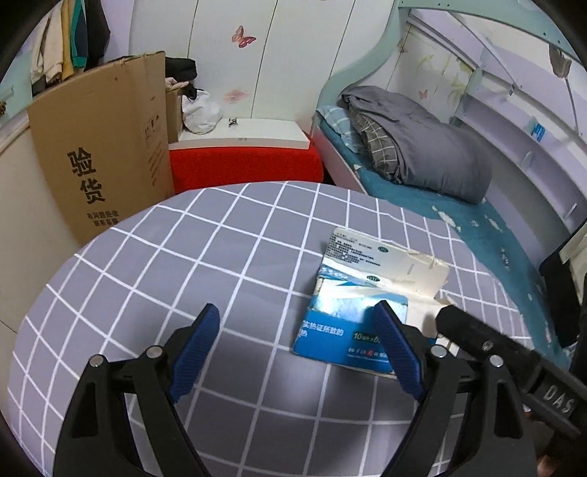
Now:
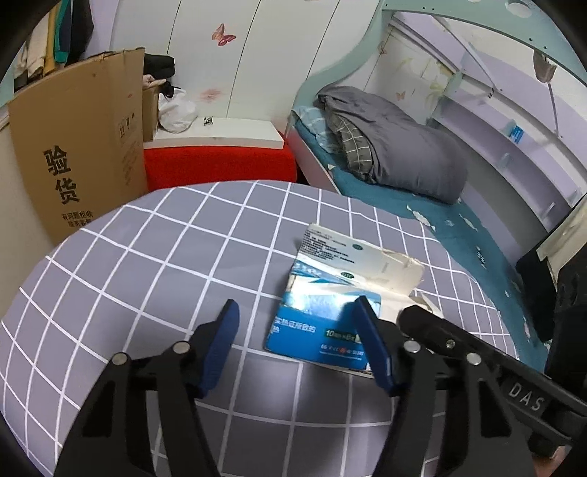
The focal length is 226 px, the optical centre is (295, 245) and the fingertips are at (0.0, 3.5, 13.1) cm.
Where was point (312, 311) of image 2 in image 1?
[340, 314]
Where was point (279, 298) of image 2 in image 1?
[310, 298]
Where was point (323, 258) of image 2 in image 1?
[348, 261]
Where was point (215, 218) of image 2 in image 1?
[246, 218]
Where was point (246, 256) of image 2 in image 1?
[277, 256]
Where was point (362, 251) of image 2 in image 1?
[387, 254]
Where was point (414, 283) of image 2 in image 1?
[440, 284]
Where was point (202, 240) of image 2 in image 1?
[234, 239]
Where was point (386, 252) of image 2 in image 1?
[412, 254]
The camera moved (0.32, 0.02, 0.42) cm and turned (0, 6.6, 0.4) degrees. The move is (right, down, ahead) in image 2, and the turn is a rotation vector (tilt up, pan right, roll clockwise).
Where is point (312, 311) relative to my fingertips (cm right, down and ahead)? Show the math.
Same point in image 1: (340, 314)
Lens distortion: small
Corrected for the turn = (340, 314) rotated by (0, -6.6, -0.4) degrees = (314, 313)
Shift in x = 314 - 312 = 2 px, too small to triangulate
Estimated depth ≈ 11.6 cm
Right of the camera = (x - centre x) · depth / focal length = (312 - 295) · 11.6 / 226 = 0.9 cm
Down from the camera = (y - centre y) · depth / focal length = (311 - 245) · 11.6 / 226 = 3.4 cm
Offset = (right, down, depth) - fingertips = (0.9, 3.4, 11.6) - (0.0, 3.5, 13.1) = (0.9, -0.1, -1.5) cm
Would the fingertips close on that exact spot? yes
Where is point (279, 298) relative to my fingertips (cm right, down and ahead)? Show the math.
Same point in image 1: (310, 298)
Lens distortion: small
Corrected for the turn = (310, 298) rotated by (0, -6.6, -0.4) degrees = (284, 298)
Shift in x = 284 - 279 = 5 px, too small to triangulate
Estimated depth ≈ 14.2 cm
Right of the camera = (x - centre x) · depth / focal length = (279 - 295) · 14.2 / 226 = -1.0 cm
Down from the camera = (y - centre y) · depth / focal length = (298 - 245) · 14.2 / 226 = 3.3 cm
Offset = (right, down, depth) - fingertips = (-1.0, 3.3, 14.2) - (0.0, 3.5, 13.1) = (-1.0, -0.2, 1.1) cm
Would the fingertips close on that exact spot? maybe
